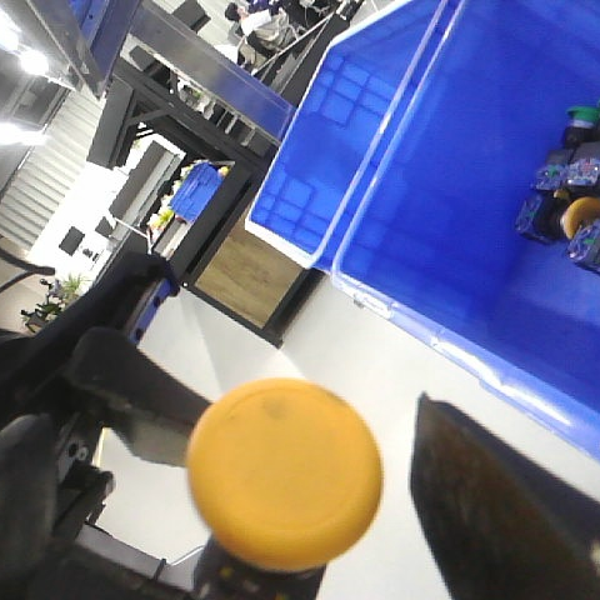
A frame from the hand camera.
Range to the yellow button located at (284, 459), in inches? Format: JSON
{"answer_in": 4.4}

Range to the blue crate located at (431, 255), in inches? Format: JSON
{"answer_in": 22.6}

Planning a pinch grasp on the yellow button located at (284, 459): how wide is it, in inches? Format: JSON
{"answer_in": 1.3}

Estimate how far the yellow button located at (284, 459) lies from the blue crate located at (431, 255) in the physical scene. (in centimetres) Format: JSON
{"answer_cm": 49.9}

